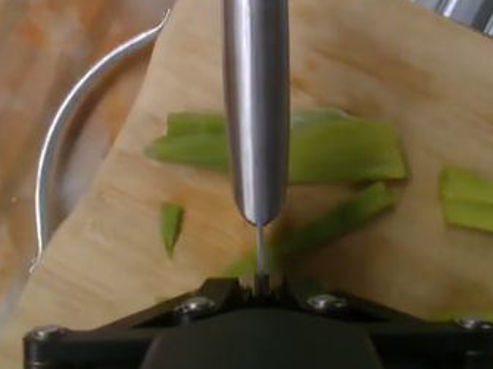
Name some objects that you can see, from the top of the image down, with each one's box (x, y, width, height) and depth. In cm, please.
green celery piece: [166, 109, 187, 28], 29.0 cm
green celery piece: [146, 118, 260, 66], 28.6 cm
green celery piece: [222, 182, 172, 96], 28.6 cm
green celery piece: [160, 203, 24, 56], 28.8 cm

